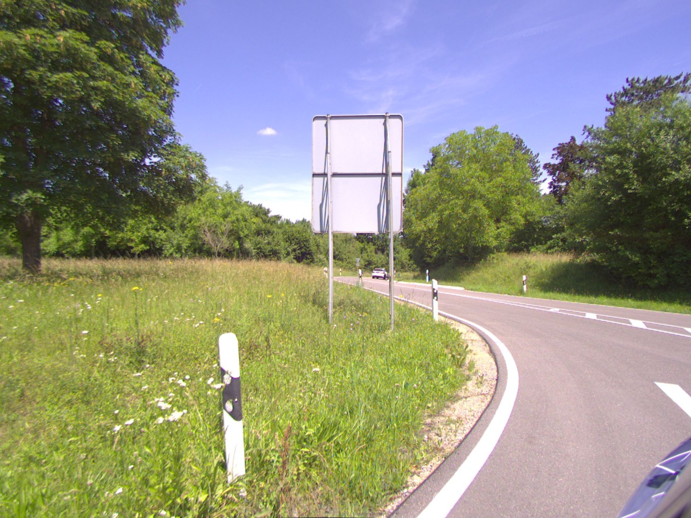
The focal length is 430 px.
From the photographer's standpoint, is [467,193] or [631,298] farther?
[467,193]

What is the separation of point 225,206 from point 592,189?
107 ft

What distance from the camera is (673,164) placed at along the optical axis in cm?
1854

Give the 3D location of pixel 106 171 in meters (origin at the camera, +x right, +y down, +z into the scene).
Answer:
(-7.33, -2.58, 12.74)

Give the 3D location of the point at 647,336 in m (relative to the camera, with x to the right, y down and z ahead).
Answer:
(6.00, 1.48, 8.87)

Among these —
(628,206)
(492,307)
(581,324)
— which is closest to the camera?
(581,324)

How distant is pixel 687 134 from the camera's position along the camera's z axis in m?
18.1

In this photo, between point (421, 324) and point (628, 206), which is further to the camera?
point (628, 206)

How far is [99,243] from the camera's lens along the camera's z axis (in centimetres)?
4785

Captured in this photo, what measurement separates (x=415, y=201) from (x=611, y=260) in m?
25.5

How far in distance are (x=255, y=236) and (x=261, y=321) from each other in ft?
143

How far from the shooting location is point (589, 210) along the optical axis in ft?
81.8

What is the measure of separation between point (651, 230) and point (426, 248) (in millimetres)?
27020

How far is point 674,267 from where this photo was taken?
19.1 meters

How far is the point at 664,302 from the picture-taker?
16.8 metres

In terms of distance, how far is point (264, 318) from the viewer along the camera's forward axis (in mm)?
7825

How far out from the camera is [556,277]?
2552 cm

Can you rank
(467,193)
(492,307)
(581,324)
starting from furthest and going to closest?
1. (467,193)
2. (492,307)
3. (581,324)

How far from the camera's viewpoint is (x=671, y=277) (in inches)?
751

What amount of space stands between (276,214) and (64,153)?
189 ft

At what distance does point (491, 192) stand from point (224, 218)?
88.9ft

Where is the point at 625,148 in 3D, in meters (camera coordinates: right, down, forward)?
(12.61, -4.83, 19.97)
